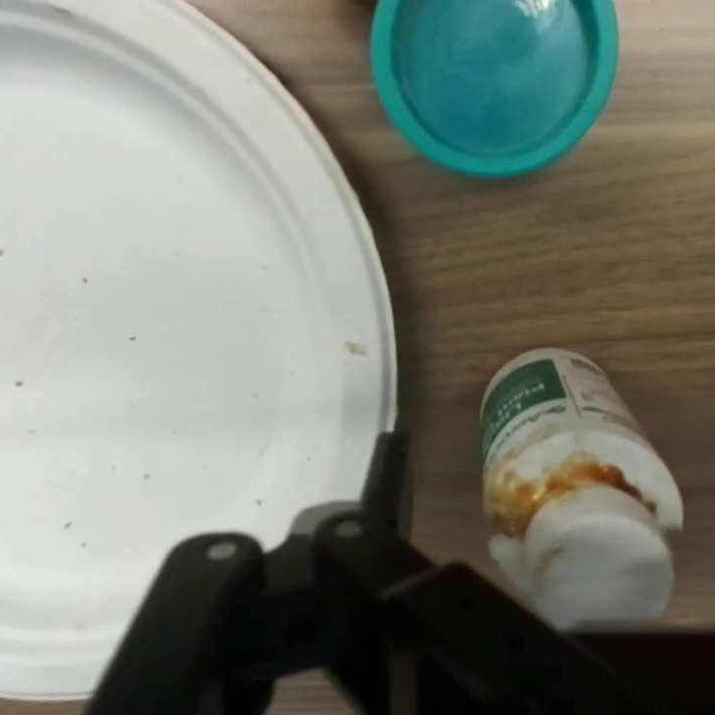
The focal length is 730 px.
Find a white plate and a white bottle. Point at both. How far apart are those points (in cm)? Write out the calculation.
White plate: pixel (110, 344), depth ≈ 22.1 cm
White bottle: pixel (582, 500), depth ≈ 13.9 cm
Difference in the image plane ≈ 13.3 cm
Depth difference = 22.1 - 13.9 = 8.2 cm
Total distance = √(difference in the image plane² + depth difference²) = √(13.3² + 8.2²) = 15.6 cm
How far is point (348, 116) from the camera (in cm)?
20.5
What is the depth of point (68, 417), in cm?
22.7
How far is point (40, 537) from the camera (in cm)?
23.6
